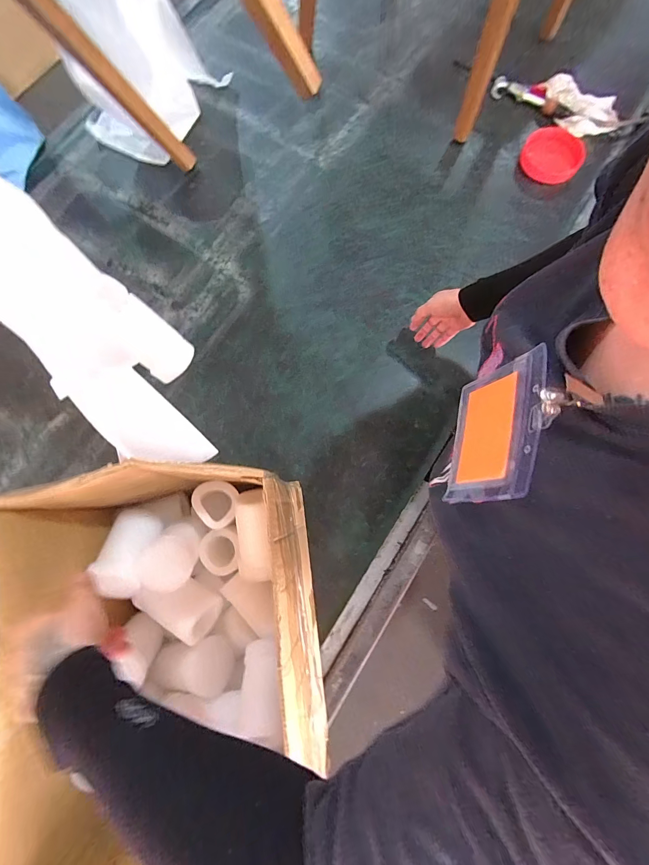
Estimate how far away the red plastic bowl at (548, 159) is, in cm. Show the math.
Opposite edges: (518, 156), (586, 156)
Real size ≈ 16.2 cm
Size in pixels = 586 − 518 = 68 px
Focal length ≈ 340 px
Depth = focal length × real size / size in pixels = 340 × 16.2 / 68 = 81.0 cm
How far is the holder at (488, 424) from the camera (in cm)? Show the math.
Opposite edges: (538, 345), (509, 500)
Real size ≈ 11.2 cm
Size in pixels = √((538 − 509)² + (500 − 345)²) = 158 px
Depth = focal length × real size / size in pixels = 340 × 11.2 / 158 = 24.1 cm
